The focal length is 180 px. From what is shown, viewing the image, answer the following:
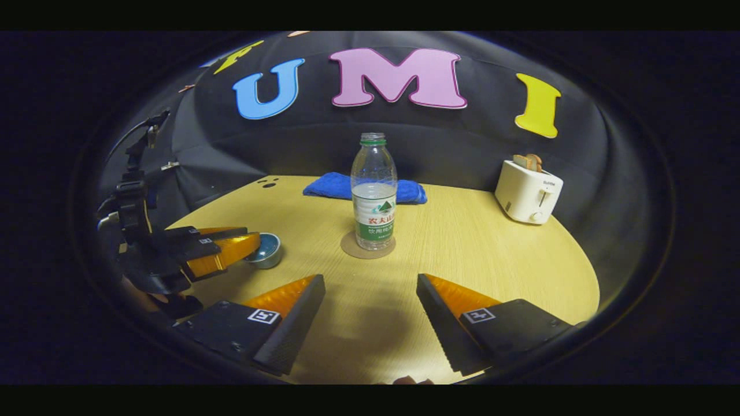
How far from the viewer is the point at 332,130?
476 mm

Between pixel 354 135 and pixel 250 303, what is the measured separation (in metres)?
0.55

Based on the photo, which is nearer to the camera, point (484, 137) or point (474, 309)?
point (474, 309)

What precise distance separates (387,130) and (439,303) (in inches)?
20.15

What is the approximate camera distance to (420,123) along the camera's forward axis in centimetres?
40.9

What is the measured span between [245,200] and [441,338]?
2.052 ft

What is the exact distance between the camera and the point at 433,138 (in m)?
0.44

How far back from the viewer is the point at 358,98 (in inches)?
14.53

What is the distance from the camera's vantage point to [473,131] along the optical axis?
0.37m

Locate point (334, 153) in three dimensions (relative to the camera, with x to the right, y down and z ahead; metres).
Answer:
(-0.124, -0.267, 0.551)

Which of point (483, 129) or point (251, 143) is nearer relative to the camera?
point (483, 129)

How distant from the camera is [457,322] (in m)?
0.07

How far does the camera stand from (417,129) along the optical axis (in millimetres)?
427

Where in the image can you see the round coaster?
[350,248]

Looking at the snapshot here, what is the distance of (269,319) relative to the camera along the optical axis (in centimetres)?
6.1

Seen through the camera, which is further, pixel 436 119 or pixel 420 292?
pixel 436 119

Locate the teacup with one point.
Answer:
[265, 252]

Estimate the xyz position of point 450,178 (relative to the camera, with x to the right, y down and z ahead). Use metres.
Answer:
(0.276, -0.171, 0.540)

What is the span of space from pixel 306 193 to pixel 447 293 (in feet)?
1.56
